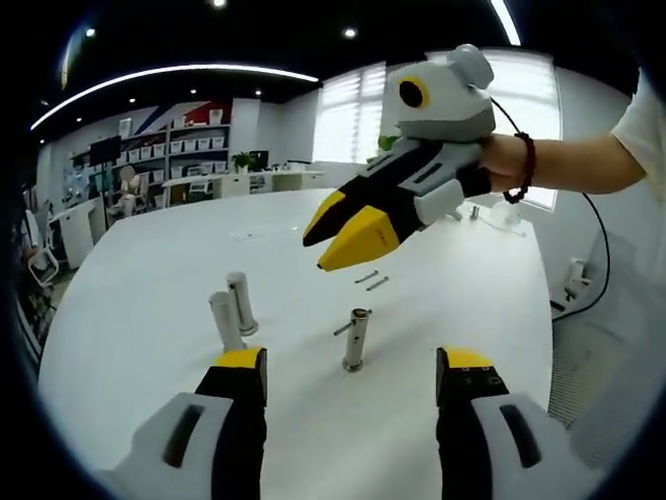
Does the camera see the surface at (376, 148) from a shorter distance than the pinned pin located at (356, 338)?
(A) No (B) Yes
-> (A) No
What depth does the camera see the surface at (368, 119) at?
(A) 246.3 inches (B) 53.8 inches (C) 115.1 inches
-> (C) 115.1 inches
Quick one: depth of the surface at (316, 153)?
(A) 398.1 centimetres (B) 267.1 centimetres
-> (A) 398.1 centimetres
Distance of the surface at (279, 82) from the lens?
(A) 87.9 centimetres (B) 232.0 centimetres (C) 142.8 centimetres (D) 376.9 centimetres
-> (D) 376.9 centimetres
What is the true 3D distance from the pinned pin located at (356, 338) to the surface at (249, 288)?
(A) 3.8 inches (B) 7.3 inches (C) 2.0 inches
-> (B) 7.3 inches
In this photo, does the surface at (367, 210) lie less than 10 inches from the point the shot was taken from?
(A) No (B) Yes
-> (B) Yes
